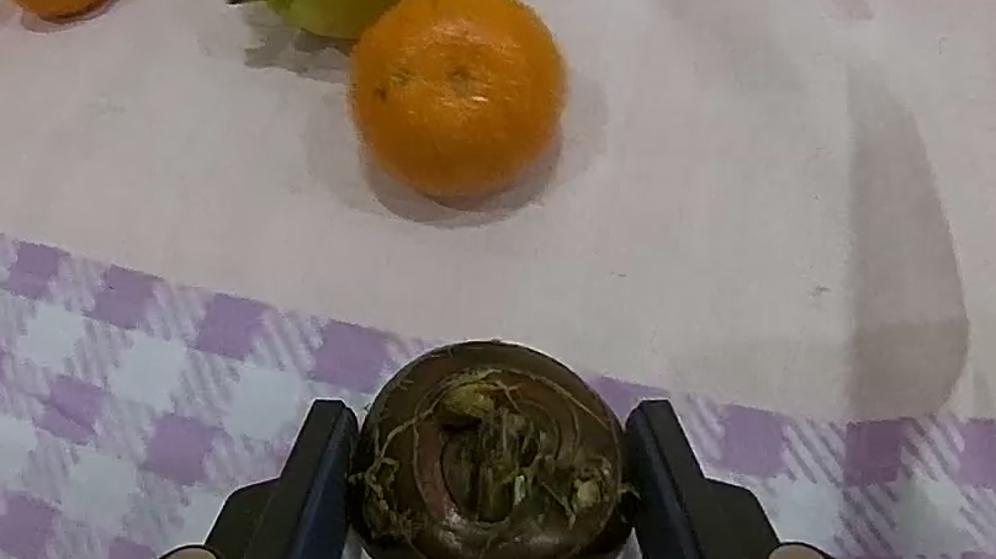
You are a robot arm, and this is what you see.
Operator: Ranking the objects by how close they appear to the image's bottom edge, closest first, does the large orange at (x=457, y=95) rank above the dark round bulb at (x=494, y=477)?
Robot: No.
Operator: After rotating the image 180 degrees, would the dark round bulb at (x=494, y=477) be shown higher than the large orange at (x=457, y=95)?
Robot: Yes.
